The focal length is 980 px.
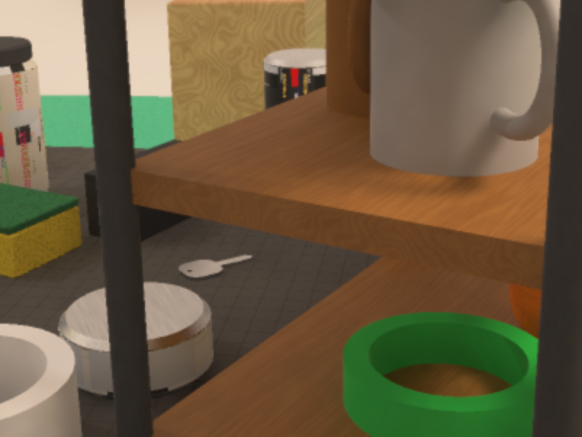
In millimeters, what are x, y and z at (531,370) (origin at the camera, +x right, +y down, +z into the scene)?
(112, 71, 469)

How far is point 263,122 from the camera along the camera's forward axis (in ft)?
1.597

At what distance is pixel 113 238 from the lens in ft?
1.381

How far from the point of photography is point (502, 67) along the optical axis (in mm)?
385

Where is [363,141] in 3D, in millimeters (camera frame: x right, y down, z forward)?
(33, -35, 450)

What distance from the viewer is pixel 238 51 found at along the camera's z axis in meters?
2.233

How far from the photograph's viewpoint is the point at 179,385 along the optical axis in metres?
0.525

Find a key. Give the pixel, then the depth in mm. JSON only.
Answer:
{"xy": [208, 267], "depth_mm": 685}

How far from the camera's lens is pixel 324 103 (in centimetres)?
52.3

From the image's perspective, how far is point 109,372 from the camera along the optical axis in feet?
1.682

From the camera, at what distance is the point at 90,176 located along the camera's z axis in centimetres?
73.6
